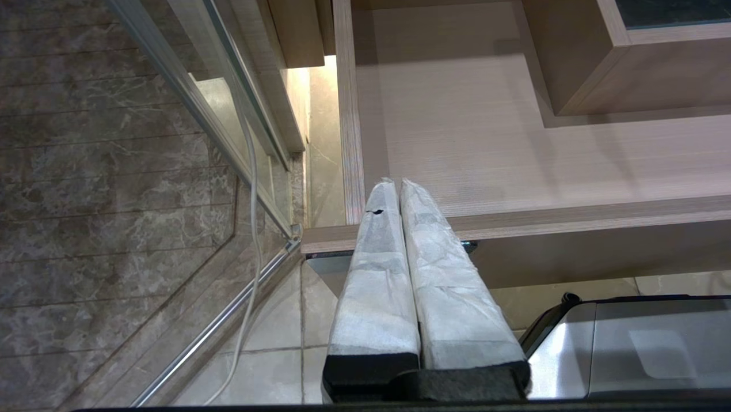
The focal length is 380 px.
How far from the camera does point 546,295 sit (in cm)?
61.3

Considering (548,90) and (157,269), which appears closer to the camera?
(548,90)

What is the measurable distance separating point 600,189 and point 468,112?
0.596ft

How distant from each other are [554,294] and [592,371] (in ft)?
0.763

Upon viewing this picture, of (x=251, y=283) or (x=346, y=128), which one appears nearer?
(x=346, y=128)

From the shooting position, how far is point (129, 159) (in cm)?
71.4

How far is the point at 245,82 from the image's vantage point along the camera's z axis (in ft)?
1.498

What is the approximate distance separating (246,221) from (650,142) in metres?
0.623

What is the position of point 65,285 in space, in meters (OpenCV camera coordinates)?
(-0.510, 0.135, 0.613)

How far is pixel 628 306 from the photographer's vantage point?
40.2cm

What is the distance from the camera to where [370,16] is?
533 millimetres

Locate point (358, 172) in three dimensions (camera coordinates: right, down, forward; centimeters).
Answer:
(-0.7, -2.6, 30.0)

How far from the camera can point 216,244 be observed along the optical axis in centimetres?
64.6

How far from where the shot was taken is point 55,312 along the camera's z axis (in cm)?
59.8

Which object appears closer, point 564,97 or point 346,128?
point 346,128

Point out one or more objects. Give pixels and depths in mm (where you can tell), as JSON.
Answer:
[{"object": "thin white cord", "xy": [254, 189]}, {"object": "metal rail", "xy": [206, 123], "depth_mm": 305}]

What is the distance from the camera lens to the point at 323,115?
2.590 feet

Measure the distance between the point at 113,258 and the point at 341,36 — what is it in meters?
0.555
